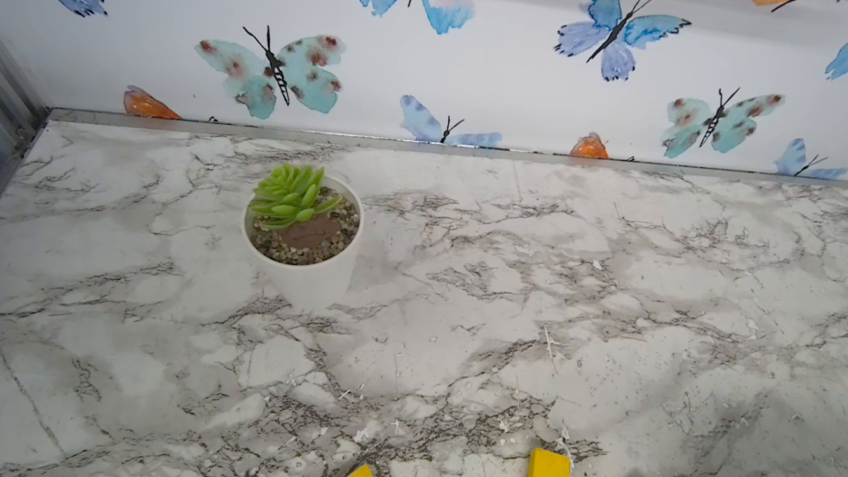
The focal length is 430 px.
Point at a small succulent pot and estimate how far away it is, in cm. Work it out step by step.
Location: (301, 252)
Endpoints: (244, 222), (357, 251)
Size in pixels = √((357 - 244)² + (251 - 222)²) = 117 px
Actual size ≈ 8.9 cm
Distance = focal length × actual size / size in pixels = 430 × 8.9 / 117 = 32.7 cm
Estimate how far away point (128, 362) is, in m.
0.339
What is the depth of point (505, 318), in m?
0.417
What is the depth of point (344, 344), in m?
0.376
